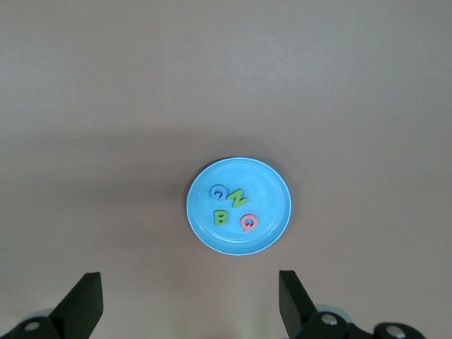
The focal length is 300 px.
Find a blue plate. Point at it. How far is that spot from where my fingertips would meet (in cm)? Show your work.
Where the fingertips would meet: pixel (190, 276), depth: about 16.4 cm
Blue plate: pixel (238, 204), depth: about 58.2 cm
Forward = object depth - fingertip depth = 58.2 - 16.4 = 41.8 cm
Right of the fingertips: about 6.5 cm
Down from the fingertips: about 1.2 cm
Straight-line distance = sqrt(forward^2 + right^2 + down^2) = sqrt(41.8^2 + 6.5^2 + 1.2^2) = 42.3 cm
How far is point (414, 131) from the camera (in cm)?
54.5
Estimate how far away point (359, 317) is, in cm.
64.1
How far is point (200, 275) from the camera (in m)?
0.632
